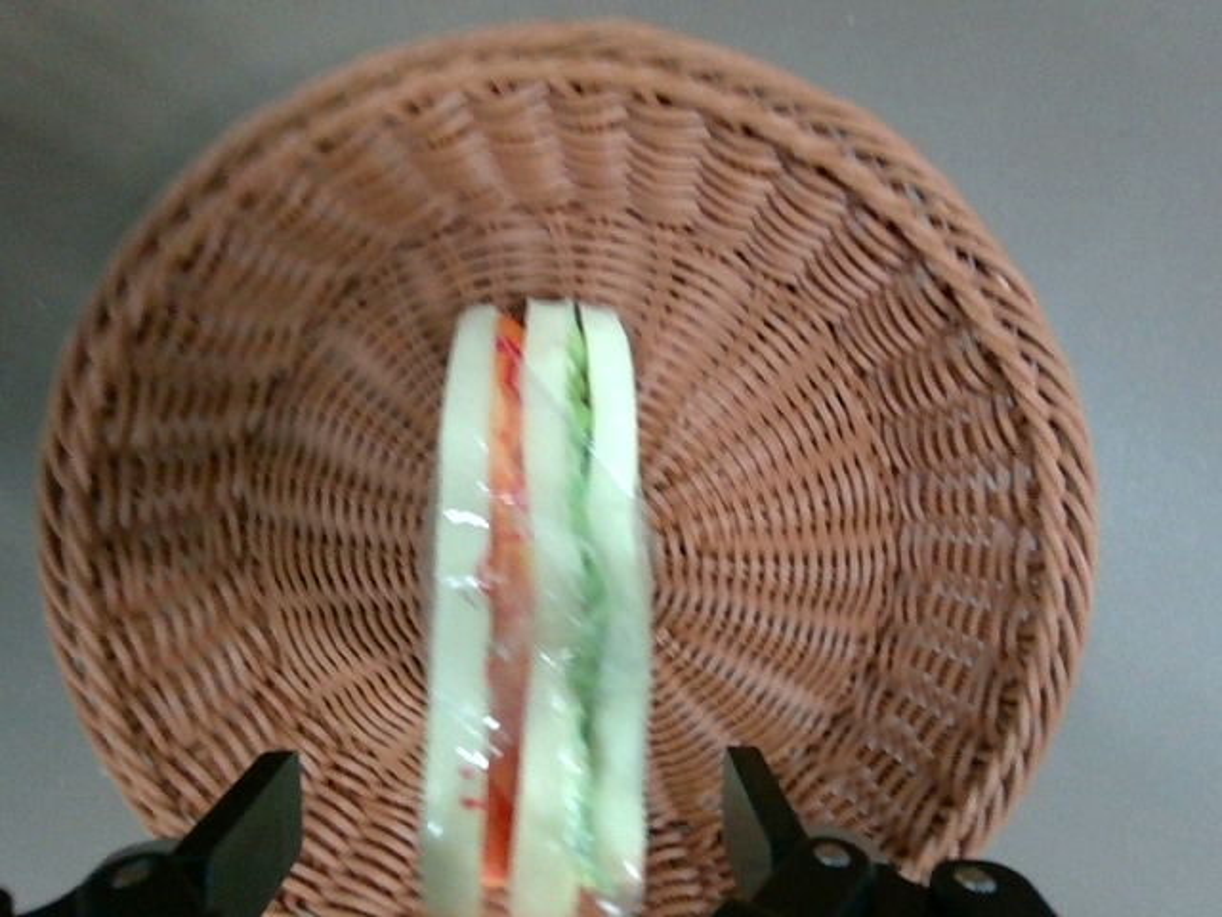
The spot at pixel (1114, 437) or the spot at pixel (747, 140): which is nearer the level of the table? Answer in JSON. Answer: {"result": "spot at pixel (1114, 437)"}
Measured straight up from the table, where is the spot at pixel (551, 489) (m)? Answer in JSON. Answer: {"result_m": 0.058}
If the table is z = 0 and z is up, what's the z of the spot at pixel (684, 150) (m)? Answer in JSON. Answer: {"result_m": 0.037}
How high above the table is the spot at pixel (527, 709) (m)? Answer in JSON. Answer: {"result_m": 0.065}
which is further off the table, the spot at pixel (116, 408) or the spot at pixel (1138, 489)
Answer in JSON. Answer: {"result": "spot at pixel (116, 408)"}
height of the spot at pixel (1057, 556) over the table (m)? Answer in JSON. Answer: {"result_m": 0.049}
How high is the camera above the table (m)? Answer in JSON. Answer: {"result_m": 0.248}
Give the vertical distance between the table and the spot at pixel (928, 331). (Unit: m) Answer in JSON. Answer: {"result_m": 0.034}
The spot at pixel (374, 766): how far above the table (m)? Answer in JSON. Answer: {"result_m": 0.021}
